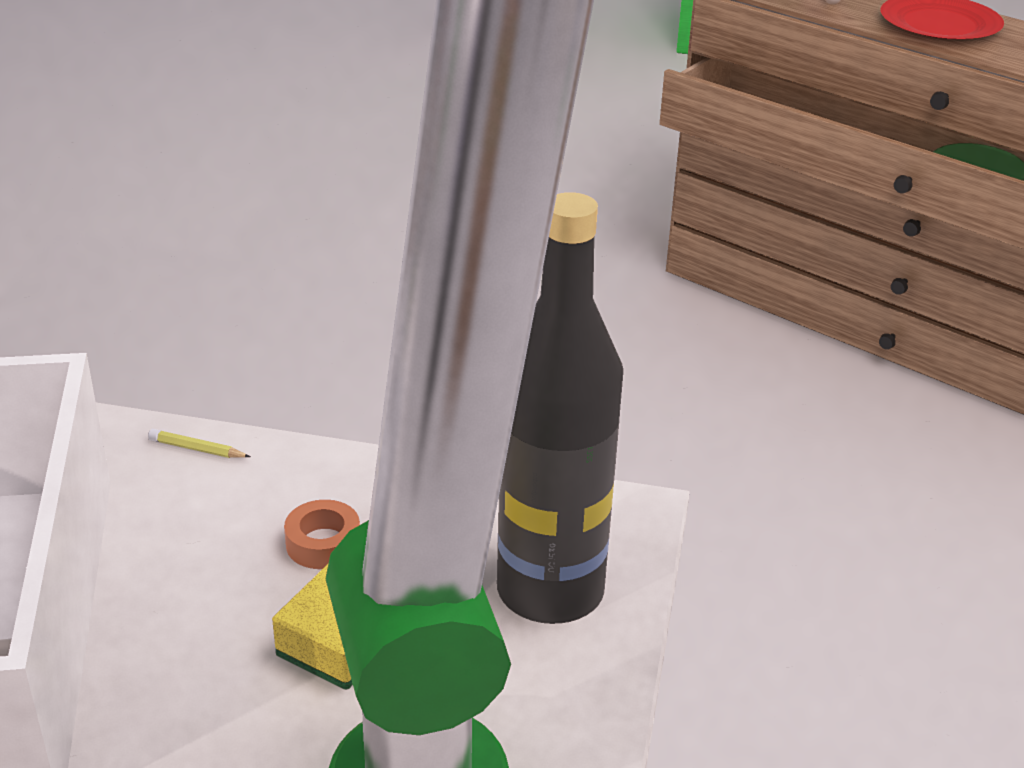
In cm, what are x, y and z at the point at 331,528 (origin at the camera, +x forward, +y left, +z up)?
(102.6, 13.2, -10.6)

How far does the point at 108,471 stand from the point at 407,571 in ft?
1.545

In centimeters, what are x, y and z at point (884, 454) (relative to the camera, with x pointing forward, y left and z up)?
(217.6, -57.8, -10.9)

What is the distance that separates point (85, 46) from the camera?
3.397 meters

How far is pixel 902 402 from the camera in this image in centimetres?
228.8

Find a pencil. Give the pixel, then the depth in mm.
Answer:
[194,444], 1091 mm

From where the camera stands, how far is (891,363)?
2379mm

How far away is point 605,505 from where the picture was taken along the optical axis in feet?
2.999

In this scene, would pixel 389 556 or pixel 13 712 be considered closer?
pixel 389 556

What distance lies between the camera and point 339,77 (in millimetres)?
3285

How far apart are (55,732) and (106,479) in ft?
0.870

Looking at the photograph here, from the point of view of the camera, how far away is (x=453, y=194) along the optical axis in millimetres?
572

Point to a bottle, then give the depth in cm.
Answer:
(562, 438), 86.1 cm

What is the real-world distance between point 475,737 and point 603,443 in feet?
0.639

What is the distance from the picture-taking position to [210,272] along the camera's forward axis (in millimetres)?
2565

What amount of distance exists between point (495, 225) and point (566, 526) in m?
0.365

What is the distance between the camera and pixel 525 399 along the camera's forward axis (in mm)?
854

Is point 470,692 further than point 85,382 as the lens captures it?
No

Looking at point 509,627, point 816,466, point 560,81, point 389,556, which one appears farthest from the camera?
point 816,466
